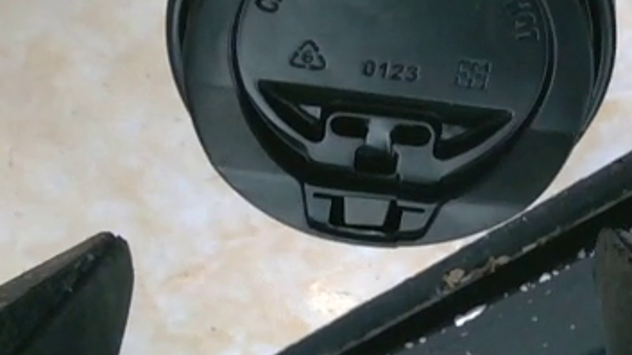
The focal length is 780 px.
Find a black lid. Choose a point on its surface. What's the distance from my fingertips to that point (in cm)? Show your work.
Where the fingertips would meet: pixel (363, 245), depth ≈ 14.9 cm
Black lid: pixel (391, 6), depth ≈ 13.7 cm
Ahead = object depth − fingertip depth = 13.7 − 14.9 = -1.2 cm
Right of the fingertips ≈ 0.5 cm
Down from the fingertips ≈ -4.4 cm
Straight-line distance = √(ahead² + right² + down²) = √((-1.2)² + 0.5² + (-4.4)²) = 4.6 cm
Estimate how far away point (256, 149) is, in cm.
15.5
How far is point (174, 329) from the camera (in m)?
0.36
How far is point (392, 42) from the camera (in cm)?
14.2
